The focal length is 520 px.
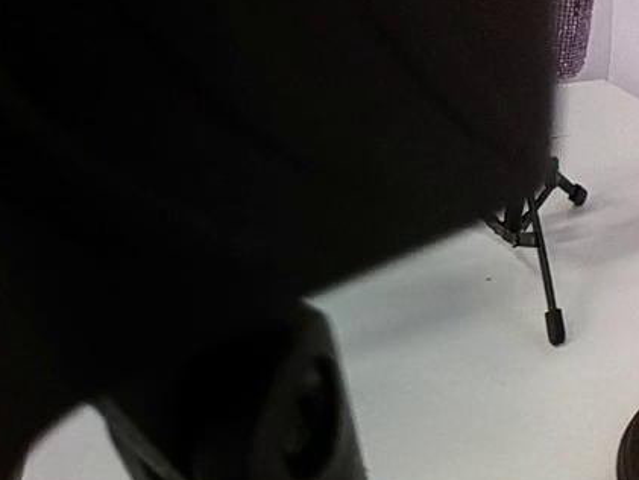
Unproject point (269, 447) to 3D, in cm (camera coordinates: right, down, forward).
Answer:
(-0.5, 2.0, 4.8)

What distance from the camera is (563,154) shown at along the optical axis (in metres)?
0.496

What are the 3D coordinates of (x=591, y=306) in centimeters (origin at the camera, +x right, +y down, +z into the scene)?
(18.5, 4.4, 32.1)

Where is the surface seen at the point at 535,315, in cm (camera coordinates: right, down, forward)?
(14.3, 4.9, 32.4)

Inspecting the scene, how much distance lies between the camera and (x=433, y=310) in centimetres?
34.3

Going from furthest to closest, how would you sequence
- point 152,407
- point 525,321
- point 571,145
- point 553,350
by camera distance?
point 571,145 → point 525,321 → point 553,350 → point 152,407

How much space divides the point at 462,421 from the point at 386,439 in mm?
43

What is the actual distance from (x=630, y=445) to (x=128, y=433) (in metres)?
0.264

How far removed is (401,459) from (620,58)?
67.7 cm

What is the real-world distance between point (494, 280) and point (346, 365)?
127 mm

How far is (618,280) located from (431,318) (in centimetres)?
14.5

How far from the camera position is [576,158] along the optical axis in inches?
19.11

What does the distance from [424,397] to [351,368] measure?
0.164 feet

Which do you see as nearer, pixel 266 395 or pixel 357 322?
pixel 266 395

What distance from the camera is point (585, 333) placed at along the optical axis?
0.303 m

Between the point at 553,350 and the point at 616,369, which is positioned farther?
the point at 553,350

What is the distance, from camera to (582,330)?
12.01 inches

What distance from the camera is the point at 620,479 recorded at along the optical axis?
21.4cm

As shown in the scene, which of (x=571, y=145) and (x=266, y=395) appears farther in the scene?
(x=571, y=145)

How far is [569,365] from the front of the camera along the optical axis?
0.935ft

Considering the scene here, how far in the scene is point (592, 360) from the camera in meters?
0.284

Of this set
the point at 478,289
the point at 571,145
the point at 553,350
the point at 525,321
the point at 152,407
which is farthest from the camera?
the point at 571,145

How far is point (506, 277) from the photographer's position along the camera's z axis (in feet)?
1.178
